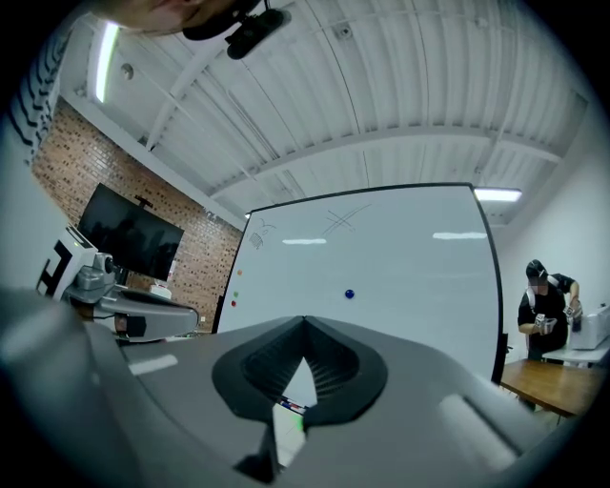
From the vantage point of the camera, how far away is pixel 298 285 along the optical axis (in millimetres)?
549

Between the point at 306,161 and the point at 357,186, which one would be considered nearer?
the point at 306,161

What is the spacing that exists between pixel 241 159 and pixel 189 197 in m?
1.098

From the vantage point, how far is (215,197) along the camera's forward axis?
2.192 m

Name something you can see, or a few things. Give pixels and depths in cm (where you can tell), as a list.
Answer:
- brick wall (181, 257): 180.8 cm
- dark screen (130, 233)
- blue magnet (349, 294): 45.5 cm

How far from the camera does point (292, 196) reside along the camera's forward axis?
240.3cm

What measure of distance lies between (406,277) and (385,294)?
0.087 meters

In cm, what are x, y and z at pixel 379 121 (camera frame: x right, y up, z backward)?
(77.9, 129.7, -115.7)

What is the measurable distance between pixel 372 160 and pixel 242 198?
2.046m

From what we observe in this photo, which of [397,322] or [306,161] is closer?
[397,322]

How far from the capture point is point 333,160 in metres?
1.686

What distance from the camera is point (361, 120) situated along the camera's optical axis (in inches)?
46.65

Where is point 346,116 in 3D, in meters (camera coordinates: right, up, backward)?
(0.414, 1.313, -1.176)

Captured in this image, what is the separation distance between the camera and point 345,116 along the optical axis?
3.870 ft

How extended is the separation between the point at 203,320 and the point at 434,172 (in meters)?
4.260

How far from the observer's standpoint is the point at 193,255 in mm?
1966

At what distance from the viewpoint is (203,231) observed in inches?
83.70

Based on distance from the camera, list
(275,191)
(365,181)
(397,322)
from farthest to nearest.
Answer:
(275,191), (365,181), (397,322)
